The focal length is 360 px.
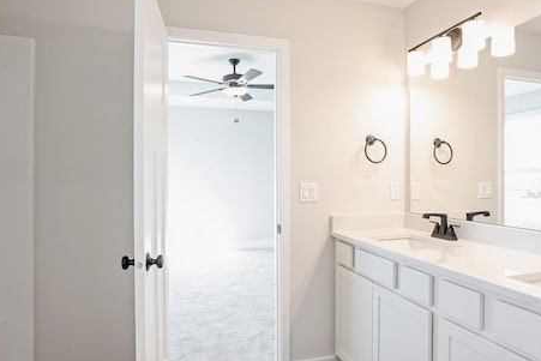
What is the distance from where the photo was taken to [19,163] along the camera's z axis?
1.83 meters

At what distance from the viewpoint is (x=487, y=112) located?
1897mm

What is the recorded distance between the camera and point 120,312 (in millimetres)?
2016

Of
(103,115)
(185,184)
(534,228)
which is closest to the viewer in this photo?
(534,228)

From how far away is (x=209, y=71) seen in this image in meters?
4.38

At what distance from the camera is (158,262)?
1.61m

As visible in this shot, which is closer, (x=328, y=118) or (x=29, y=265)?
(x=29, y=265)

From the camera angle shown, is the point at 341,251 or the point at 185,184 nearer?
the point at 341,251

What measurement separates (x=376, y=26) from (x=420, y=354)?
197 cm

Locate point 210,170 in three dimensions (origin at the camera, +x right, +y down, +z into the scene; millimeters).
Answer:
(-1004, -169, 6018)

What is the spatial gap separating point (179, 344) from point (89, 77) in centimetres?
195

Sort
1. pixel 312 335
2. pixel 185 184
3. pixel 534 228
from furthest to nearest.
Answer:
pixel 185 184 → pixel 312 335 → pixel 534 228

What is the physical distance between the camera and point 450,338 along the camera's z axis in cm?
144

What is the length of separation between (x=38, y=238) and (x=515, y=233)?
240 centimetres

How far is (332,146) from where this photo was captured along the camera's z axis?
2310 mm

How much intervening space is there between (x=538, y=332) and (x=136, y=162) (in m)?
1.45

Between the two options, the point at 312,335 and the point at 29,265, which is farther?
the point at 312,335

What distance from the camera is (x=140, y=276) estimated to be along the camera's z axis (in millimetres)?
1387

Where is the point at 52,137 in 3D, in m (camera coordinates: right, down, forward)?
(-1.15, -0.23, 1.91)

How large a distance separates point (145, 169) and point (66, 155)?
80cm

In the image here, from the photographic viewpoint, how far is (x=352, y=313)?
2.15 metres

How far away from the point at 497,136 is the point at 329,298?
54.0 inches

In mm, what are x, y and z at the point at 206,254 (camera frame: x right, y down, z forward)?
(-1008, 1173, 5753)
